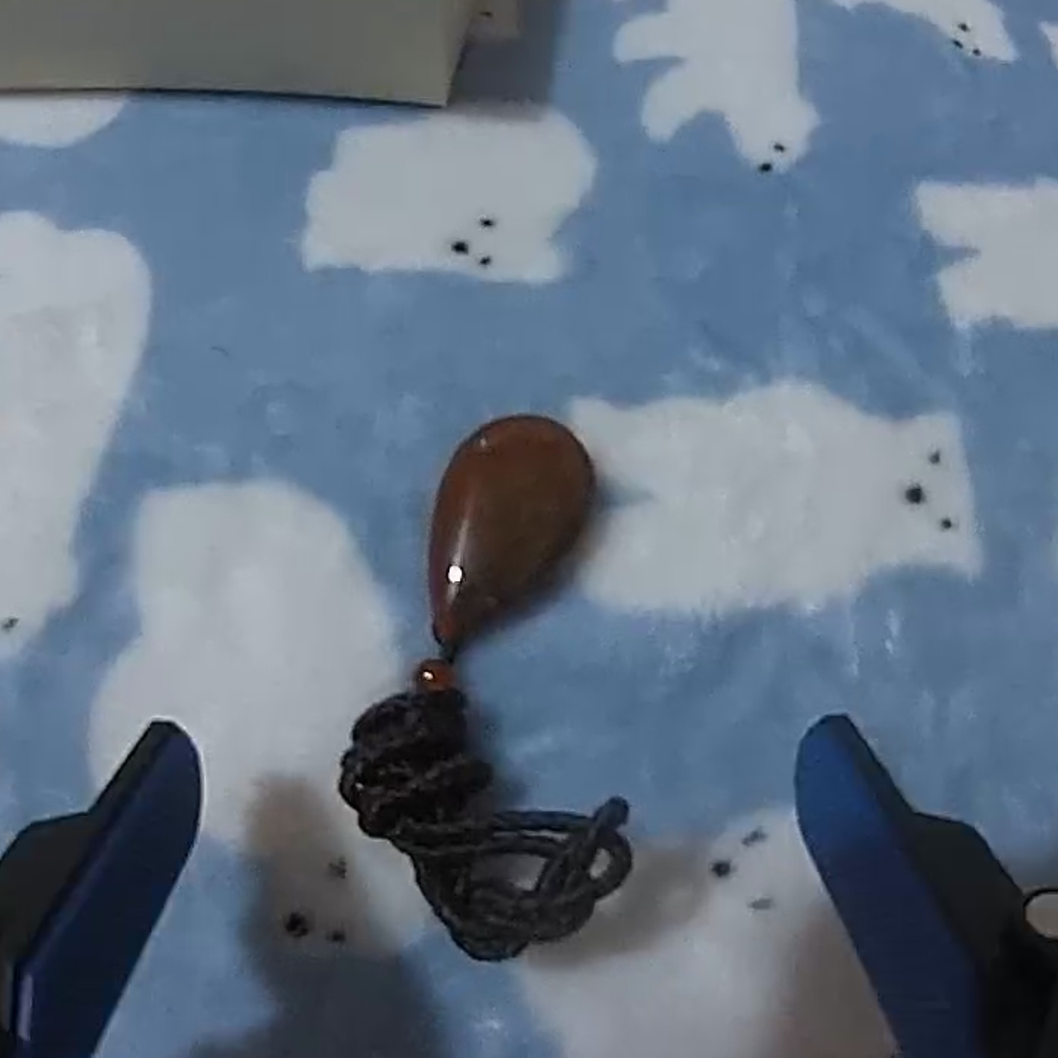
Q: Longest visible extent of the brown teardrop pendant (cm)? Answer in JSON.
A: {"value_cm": 4.3}
